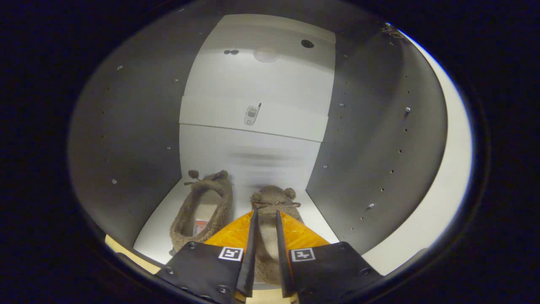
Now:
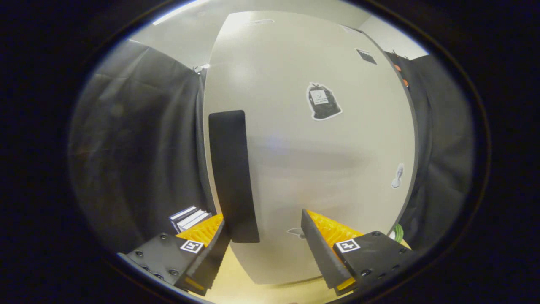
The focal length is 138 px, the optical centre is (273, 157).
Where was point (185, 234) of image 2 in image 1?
on the gripper
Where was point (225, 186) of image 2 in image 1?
moved
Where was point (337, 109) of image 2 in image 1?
moved
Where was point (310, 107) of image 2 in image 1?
moved
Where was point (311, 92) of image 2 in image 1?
moved
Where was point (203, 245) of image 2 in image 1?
on the gripper
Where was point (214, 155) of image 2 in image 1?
moved
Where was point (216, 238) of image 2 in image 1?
on the gripper
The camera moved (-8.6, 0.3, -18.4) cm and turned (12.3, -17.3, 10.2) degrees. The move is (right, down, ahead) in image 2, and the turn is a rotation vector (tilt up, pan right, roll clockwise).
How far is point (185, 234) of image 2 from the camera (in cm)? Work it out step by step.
In image 1: it moves with the camera, so can't triangulate
Depth ≈ 7.7 cm
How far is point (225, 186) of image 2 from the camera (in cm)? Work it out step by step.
In image 1: it moved, so can't triangulate
Depth ≈ 10.7 cm
